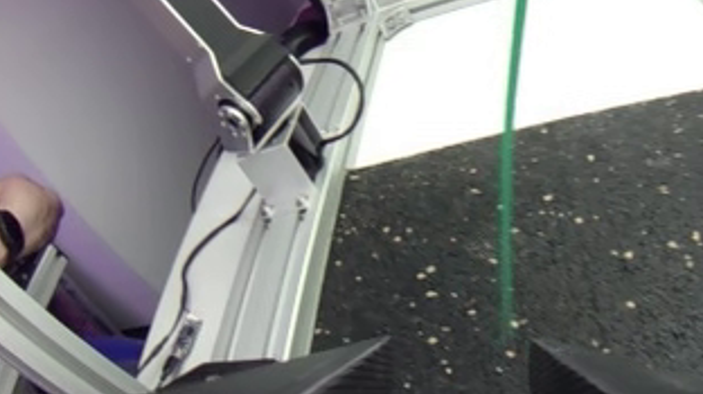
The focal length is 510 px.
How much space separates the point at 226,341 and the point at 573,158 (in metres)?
0.32

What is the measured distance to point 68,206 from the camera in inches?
51.93

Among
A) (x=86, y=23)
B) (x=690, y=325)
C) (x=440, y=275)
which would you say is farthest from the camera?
(x=86, y=23)

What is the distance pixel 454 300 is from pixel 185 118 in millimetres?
1663

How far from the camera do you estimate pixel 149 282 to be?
5.035 ft

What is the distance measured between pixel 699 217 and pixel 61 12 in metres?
1.67

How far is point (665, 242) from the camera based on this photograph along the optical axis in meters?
0.30

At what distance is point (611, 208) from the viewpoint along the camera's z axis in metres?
0.34

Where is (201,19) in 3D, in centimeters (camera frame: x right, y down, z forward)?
(-12.9, -14.5, 39.5)

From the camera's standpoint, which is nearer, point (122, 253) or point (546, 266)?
point (546, 266)

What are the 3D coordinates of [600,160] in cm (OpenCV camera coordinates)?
(19.7, -3.0, 37.3)

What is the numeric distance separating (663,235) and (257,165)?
13.57 inches

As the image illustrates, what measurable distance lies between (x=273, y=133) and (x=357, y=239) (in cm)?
12.0

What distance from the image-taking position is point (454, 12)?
2.370 feet

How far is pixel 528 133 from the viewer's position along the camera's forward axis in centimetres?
43.5

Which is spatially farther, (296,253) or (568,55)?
(568,55)

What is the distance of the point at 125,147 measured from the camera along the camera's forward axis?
154.9cm

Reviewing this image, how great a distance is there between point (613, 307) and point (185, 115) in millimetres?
1763

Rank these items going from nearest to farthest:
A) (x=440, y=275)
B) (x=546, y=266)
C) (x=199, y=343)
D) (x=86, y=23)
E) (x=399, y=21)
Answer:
(x=546, y=266) < (x=440, y=275) < (x=199, y=343) < (x=399, y=21) < (x=86, y=23)

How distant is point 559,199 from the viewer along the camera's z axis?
36.7cm

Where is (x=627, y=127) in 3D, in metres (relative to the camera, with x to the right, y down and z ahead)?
(0.230, -0.062, 0.385)

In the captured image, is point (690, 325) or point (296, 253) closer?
point (690, 325)

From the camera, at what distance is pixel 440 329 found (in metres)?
0.34
